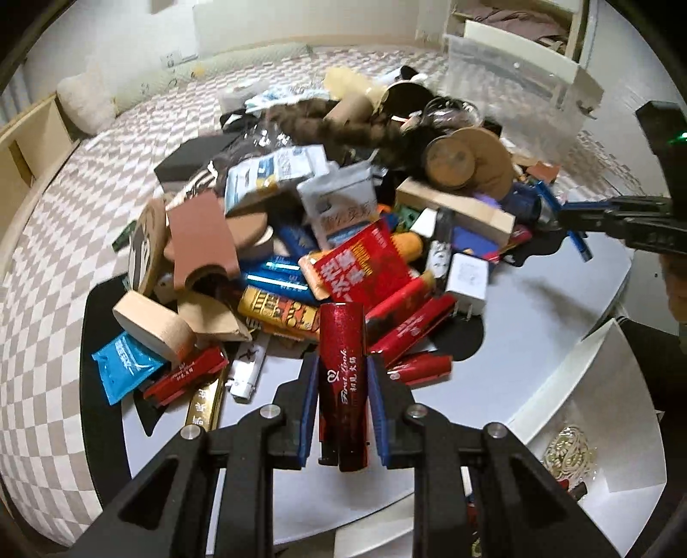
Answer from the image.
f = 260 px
Q: Find a glossy red lighter. Give the pixel, then the depth in inches.
A: (342, 378), 4.2 inches
Q: I want to know how far the yellow printed tube near (279, 307) is from point (282, 352). Reply in plain English.
A: The segment joining the yellow printed tube near (279, 307) and point (282, 352) has a length of 1.3 inches.
Q: Is the separation between the white table near (537, 309) and the camera under 17 inches?
A: Yep.
